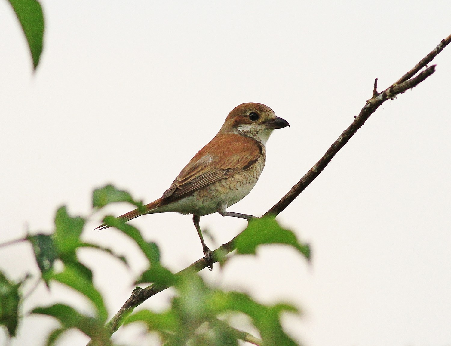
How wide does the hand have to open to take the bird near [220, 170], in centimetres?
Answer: Best guess: 6.1 cm.
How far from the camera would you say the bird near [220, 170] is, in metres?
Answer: Its depth is about 0.558 m.
